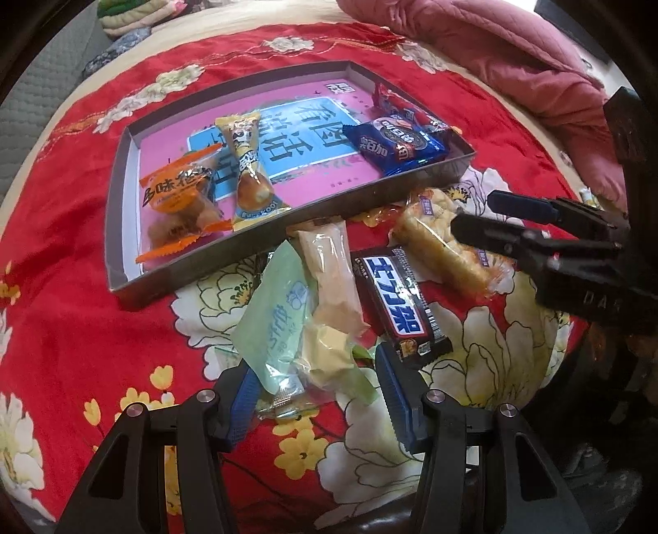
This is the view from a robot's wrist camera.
When the orange wrapped snack at [181, 192] and point [265, 378] are compared by camera distance, the farther is the orange wrapped snack at [181, 192].
The blue biscuit pack at [397, 143] lies at a distance from the black chocolate bar at [400, 299] of about 4.9 inches.
As the crow flies, point [191, 148] to the cream wrapped bar at [329, 266] is 7.4 inches.
The camera depth at the blue biscuit pack at [397, 143] is 6.8 inches.
The camera sees the pale green bag at [276, 324] at a depth of 4.8 inches.
The black chocolate bar at [400, 299] lies at roughly 5.6 inches from the camera.
The distance from the orange wrapped snack at [181, 192] to the yellow cone-shaped pack at [246, 176] is 1.7 inches.
